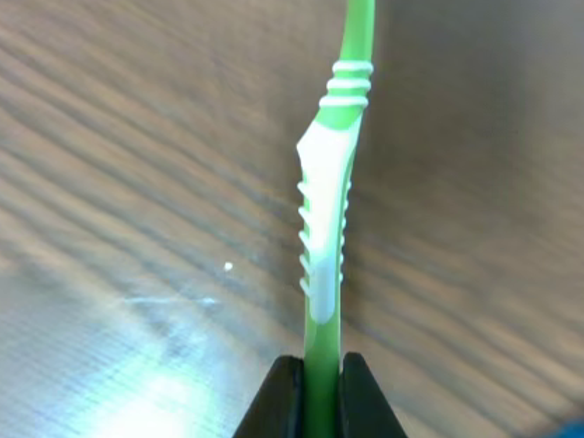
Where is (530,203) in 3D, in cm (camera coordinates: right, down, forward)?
(9.5, -0.6, 17.8)

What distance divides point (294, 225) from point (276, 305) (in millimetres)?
31

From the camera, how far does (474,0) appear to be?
0.598 feet

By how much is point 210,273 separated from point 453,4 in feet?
0.476

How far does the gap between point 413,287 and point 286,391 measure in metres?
0.111

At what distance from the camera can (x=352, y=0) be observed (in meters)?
0.181

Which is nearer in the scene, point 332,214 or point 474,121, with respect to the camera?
point 332,214

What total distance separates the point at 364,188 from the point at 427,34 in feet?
0.224

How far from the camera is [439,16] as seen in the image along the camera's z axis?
0.182 meters

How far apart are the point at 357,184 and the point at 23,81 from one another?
134 mm

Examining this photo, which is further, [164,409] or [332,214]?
[164,409]

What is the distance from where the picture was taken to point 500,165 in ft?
0.586

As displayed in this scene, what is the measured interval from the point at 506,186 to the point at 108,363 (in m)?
0.168

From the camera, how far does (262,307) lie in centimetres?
17.3

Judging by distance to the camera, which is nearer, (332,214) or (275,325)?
(332,214)

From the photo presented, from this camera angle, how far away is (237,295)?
0.568 ft

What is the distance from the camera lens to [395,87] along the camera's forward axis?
0.589 ft

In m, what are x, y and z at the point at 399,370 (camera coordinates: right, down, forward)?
(0.041, 0.058, 0.173)

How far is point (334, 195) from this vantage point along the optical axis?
8.8cm

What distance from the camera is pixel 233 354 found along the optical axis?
0.564ft

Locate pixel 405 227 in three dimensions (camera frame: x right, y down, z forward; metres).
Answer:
(0.044, 0.003, 0.176)
